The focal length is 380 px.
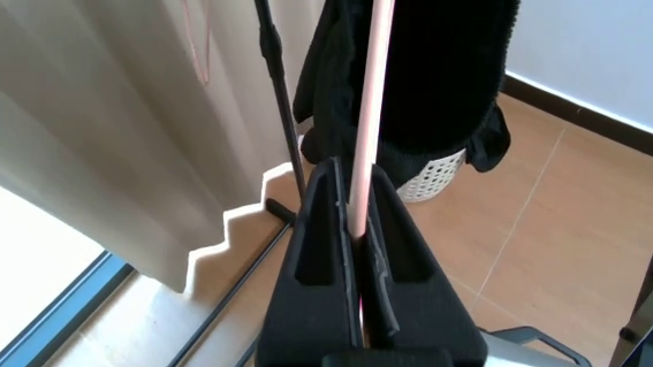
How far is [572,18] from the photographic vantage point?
1.17 meters

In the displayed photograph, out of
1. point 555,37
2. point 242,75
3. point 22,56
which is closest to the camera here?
point 22,56

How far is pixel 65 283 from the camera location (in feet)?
3.77

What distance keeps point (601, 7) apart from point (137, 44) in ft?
4.12

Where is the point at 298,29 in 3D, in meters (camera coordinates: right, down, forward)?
(-0.067, -0.374, 0.905)

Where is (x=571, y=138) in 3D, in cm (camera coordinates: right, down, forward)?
(92.2, -16.9, 141.0)

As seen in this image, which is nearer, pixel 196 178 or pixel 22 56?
pixel 22 56

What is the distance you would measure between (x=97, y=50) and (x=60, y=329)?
3.068 feet

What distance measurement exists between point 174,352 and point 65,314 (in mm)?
368

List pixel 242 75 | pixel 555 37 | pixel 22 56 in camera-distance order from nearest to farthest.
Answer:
pixel 22 56 < pixel 242 75 < pixel 555 37

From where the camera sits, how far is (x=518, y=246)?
3.965ft

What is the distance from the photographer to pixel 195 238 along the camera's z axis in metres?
1.17

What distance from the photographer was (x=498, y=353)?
2.787ft

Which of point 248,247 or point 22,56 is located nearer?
point 22,56

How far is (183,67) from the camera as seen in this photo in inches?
29.52

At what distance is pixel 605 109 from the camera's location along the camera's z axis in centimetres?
131.6

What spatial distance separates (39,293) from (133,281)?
10.09 inches

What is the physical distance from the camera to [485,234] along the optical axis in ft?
4.07

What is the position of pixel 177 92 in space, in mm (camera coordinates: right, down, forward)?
(-311, -191, 777)

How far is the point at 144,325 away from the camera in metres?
1.15

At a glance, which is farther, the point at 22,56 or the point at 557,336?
the point at 557,336

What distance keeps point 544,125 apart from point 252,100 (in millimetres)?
1142

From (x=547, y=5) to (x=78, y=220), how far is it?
142.9 centimetres
